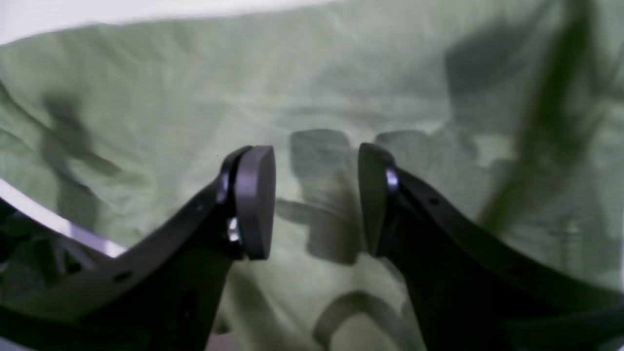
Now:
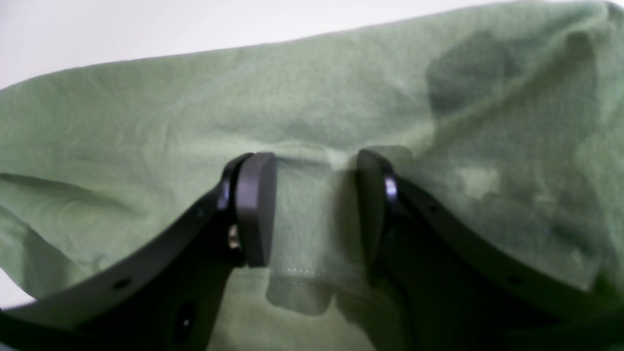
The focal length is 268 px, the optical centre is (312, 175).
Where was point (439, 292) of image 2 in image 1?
on the gripper
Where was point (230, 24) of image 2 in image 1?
out of view
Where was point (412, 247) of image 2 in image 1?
on the gripper
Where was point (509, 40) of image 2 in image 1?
out of view
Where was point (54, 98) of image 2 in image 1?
out of view
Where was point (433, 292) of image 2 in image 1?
on the gripper
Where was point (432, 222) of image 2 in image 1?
on the gripper
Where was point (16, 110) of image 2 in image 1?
out of view
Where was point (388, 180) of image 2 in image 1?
on the gripper
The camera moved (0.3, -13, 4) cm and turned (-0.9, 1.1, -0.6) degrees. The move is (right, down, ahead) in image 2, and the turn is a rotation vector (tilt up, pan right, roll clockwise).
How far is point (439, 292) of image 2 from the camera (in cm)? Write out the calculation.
Match in image 1: it moves with the camera, so can't triangulate
Depth by eye ~ 6.5 cm
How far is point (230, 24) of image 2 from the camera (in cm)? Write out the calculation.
Match in image 1: out of view, so can't triangulate
Depth by eye ~ 14.2 cm
